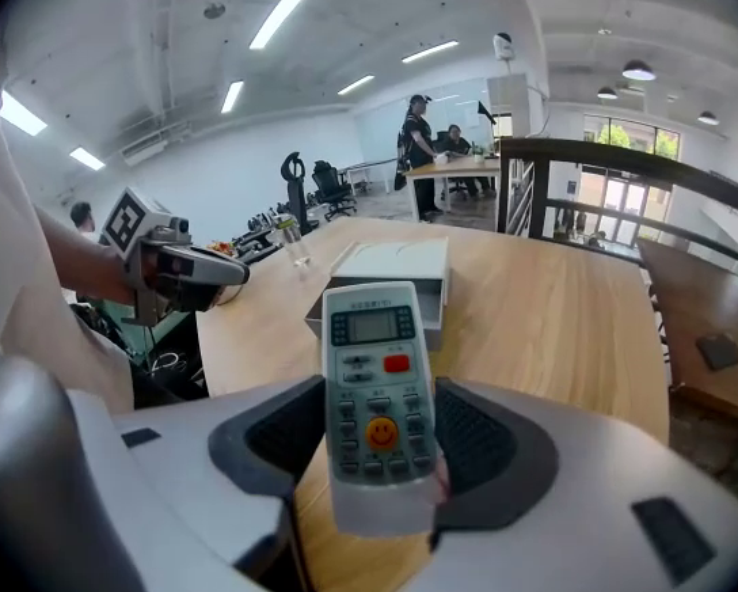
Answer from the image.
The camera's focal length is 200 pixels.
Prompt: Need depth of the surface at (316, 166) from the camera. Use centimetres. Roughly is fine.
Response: 374 centimetres

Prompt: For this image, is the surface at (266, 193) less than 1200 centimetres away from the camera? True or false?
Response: true

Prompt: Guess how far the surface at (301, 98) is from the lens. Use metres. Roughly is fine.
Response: 4.02 metres

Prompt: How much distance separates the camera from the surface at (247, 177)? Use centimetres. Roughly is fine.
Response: 434 centimetres

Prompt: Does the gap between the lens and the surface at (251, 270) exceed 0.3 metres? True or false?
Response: true

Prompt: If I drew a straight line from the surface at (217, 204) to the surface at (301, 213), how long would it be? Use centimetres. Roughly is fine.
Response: 487 centimetres

